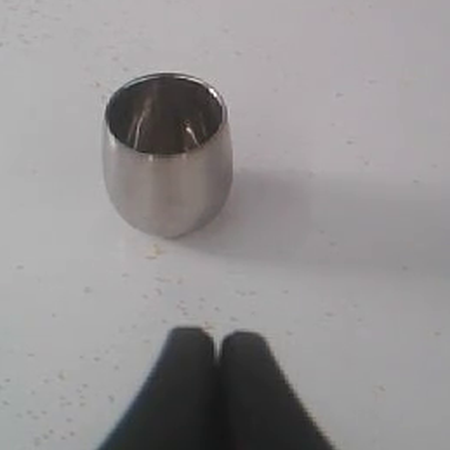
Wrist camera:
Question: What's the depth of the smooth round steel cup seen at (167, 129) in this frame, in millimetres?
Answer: Close to 507 mm.

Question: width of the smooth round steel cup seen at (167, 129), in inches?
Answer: About 2.8 in.

